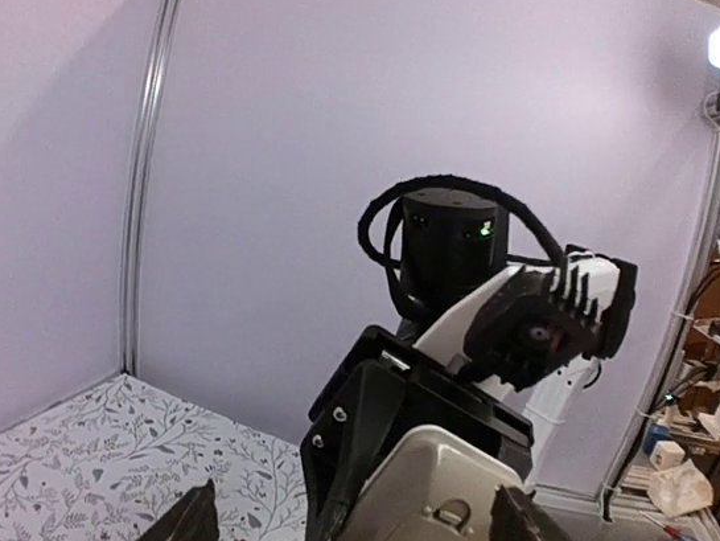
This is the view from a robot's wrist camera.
Looking at the spot at (x=416, y=360) and the spot at (x=655, y=103), what sits nearer the lens is the spot at (x=416, y=360).
The spot at (x=371, y=405) appears at a camera distance of 171 millimetres.
The spot at (x=89, y=232) lies at roughly 742 millimetres from the camera.
Measured from the camera, the spot at (x=11, y=494) is 446 millimetres away.
From where the picture was taken, the spot at (x=161, y=511) is about 525 millimetres away.
The z-distance from the camera to the spot at (x=669, y=180) is 599 millimetres.
